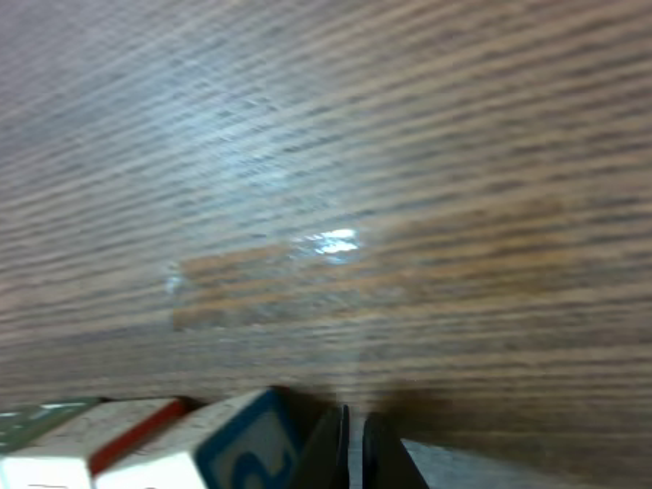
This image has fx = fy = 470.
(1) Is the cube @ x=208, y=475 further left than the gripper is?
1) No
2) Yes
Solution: 2)
